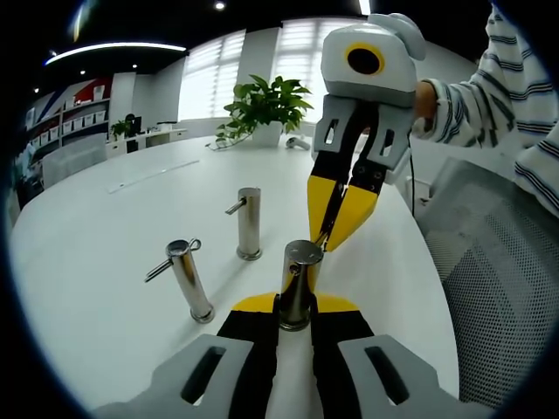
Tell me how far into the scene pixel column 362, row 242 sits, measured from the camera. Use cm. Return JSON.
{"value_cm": 22.0}
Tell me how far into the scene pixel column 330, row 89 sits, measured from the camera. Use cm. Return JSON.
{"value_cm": 13.2}
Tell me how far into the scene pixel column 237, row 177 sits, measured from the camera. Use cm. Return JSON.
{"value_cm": 38.2}
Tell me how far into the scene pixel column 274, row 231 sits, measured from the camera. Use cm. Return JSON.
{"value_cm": 21.9}
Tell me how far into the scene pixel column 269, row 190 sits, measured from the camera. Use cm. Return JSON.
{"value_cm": 33.5}
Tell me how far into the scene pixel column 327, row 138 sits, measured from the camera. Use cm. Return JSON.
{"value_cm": 14.2}
